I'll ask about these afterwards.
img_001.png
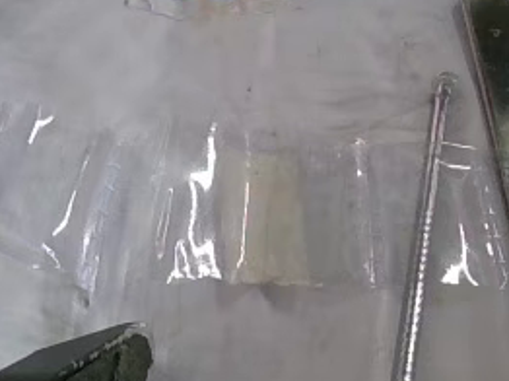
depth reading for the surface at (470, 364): 3.8 inches.
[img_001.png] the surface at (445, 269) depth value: 4.3 inches.
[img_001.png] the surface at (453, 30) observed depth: 6.1 inches.
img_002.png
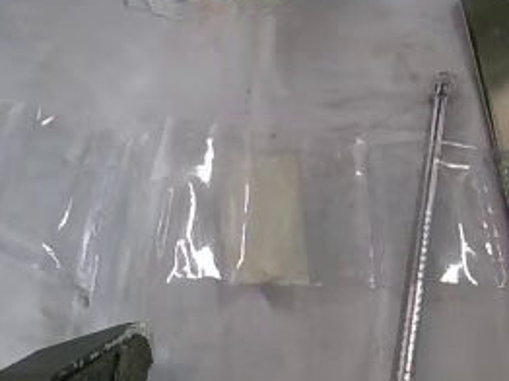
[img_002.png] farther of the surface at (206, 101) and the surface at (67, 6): The surface at (67, 6).
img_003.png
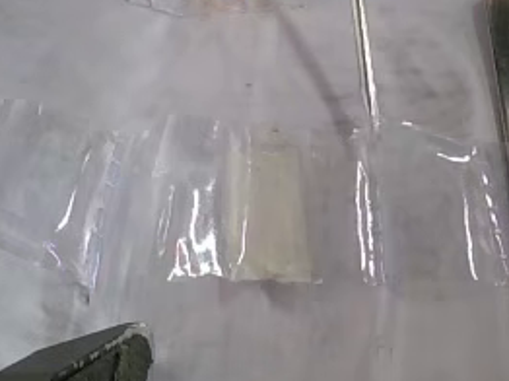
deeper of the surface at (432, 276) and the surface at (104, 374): The surface at (432, 276).
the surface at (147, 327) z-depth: 4.1 inches.
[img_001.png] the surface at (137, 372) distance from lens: 3.6 inches.
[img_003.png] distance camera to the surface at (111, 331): 3.7 inches.
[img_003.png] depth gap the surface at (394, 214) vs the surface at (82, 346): 1.3 inches.
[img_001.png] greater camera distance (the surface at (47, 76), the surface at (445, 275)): The surface at (47, 76).
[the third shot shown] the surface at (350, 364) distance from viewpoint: 3.9 inches.
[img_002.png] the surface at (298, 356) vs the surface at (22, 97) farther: The surface at (22, 97).
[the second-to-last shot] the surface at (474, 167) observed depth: 4.9 inches.
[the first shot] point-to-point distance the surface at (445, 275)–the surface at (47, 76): 3.2 inches.
